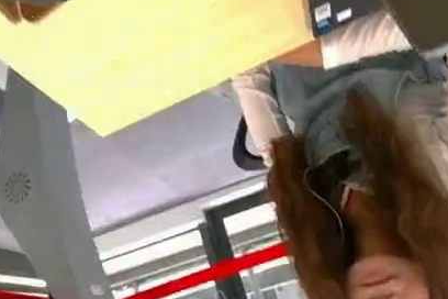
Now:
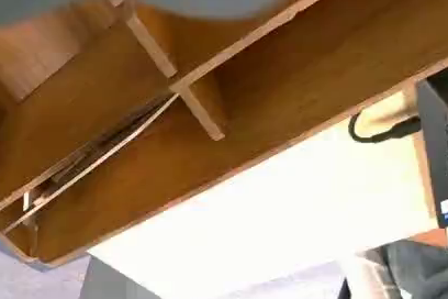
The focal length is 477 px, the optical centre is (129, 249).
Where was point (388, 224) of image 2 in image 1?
[274, 38]
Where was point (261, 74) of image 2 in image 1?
out of view
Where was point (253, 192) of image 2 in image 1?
[166, 5]
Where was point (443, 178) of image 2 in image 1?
out of view
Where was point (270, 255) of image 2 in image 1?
[180, 75]
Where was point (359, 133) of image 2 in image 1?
out of view
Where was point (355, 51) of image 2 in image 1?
out of view
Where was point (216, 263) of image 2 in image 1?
[135, 85]
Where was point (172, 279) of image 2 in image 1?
[97, 105]
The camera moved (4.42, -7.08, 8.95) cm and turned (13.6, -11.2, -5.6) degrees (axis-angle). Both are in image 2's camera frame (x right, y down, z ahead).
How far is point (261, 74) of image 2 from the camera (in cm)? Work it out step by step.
Match in image 1: out of view, so can't triangulate
Estimated depth ≈ 16.7 cm
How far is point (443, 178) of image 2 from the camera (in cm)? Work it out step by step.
Match in image 1: out of view, so can't triangulate
Estimated depth ≈ 39.1 cm
